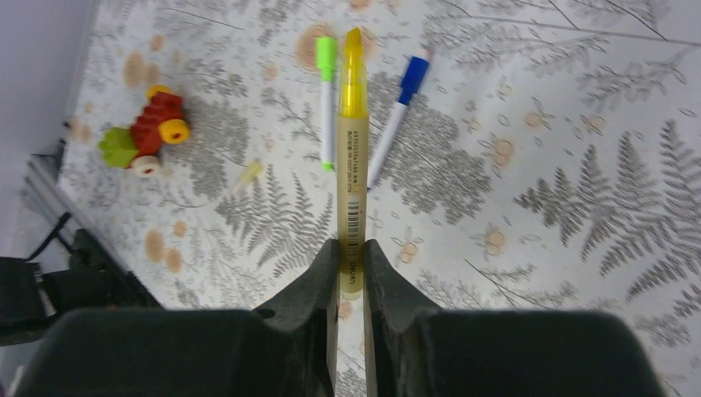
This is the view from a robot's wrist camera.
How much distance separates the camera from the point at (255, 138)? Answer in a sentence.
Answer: The distance from the camera to the point at (255, 138) is 34.2 cm.
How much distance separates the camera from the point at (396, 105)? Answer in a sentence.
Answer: The distance from the camera to the point at (396, 105) is 26.0 cm.
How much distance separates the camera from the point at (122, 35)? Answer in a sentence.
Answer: The distance from the camera to the point at (122, 35) is 45.4 cm.
